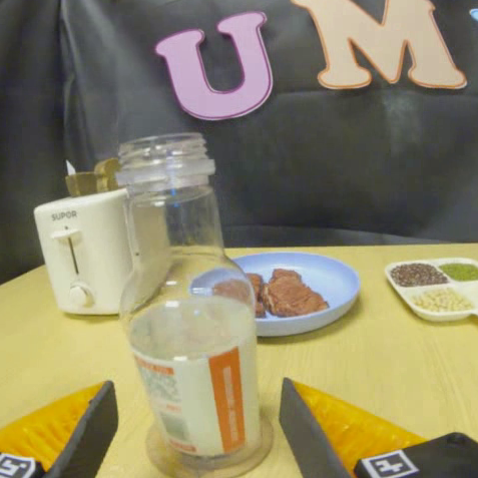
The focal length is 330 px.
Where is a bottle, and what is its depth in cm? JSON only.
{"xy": [186, 316], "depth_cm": 12.3}
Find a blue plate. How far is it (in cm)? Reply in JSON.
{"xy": [330, 276], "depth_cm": 38.2}
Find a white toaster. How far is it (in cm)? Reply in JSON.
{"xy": [80, 223], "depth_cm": 37.2}
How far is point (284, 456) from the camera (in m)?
0.166
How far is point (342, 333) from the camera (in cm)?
28.8
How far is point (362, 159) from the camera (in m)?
0.609
